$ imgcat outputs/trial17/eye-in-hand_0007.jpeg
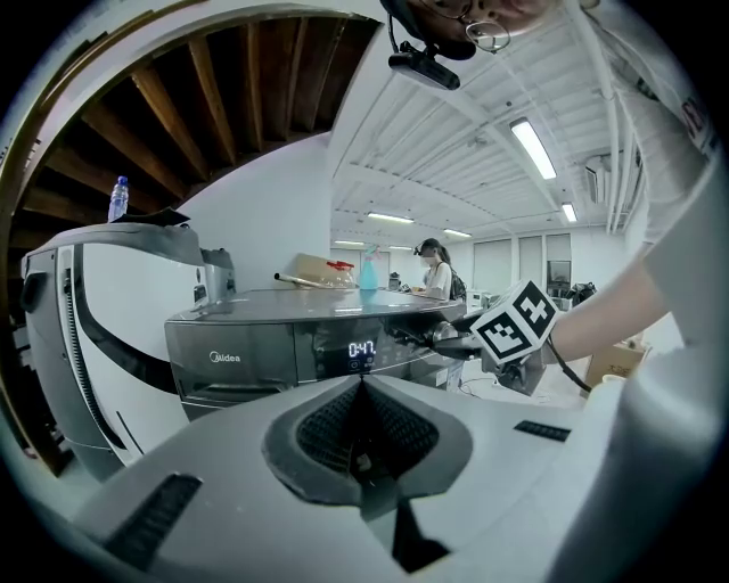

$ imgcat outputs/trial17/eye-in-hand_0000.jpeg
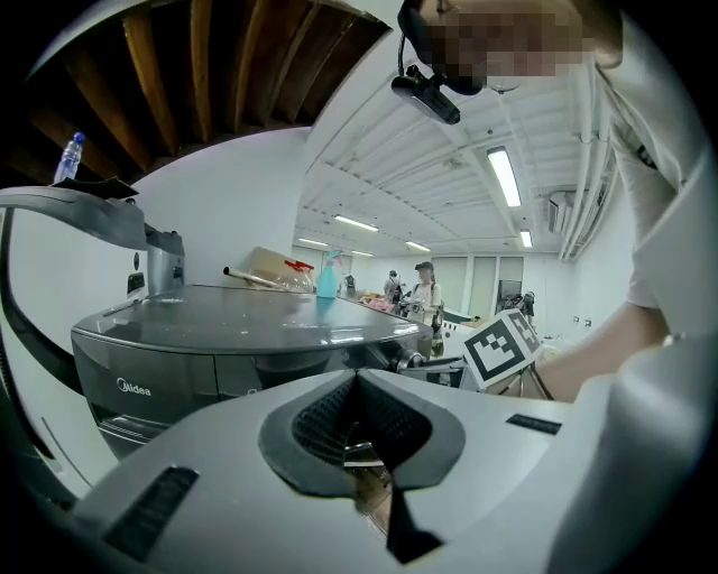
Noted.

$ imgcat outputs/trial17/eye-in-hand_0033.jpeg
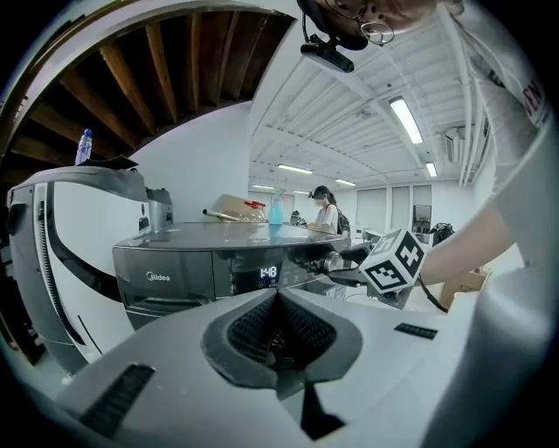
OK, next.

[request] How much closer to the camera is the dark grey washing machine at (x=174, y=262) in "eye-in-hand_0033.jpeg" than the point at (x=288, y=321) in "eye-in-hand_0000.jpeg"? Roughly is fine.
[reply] 85 millimeters
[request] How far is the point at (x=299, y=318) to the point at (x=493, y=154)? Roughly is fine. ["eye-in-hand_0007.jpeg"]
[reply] 2951 millimeters
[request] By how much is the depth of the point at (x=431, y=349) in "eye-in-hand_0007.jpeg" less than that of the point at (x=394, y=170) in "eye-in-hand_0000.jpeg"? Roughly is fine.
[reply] 1857 millimeters
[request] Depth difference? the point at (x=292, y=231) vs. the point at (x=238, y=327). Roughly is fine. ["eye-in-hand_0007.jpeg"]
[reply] 1378 millimeters
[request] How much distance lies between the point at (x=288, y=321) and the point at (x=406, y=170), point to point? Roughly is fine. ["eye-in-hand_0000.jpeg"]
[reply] 2681 millimeters
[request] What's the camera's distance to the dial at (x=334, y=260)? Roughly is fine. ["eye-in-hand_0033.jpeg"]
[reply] 310 millimeters
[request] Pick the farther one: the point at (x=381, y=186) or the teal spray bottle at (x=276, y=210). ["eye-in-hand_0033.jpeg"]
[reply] The point at (x=381, y=186)
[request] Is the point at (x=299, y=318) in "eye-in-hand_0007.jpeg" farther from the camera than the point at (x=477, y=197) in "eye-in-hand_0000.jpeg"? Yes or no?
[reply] No
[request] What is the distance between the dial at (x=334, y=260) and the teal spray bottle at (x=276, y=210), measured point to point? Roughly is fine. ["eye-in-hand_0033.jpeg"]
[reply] 467 millimeters
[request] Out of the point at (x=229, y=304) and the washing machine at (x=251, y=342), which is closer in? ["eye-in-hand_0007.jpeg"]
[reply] The washing machine at (x=251, y=342)
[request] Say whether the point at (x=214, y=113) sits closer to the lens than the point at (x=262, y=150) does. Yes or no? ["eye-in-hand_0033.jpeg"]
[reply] Yes
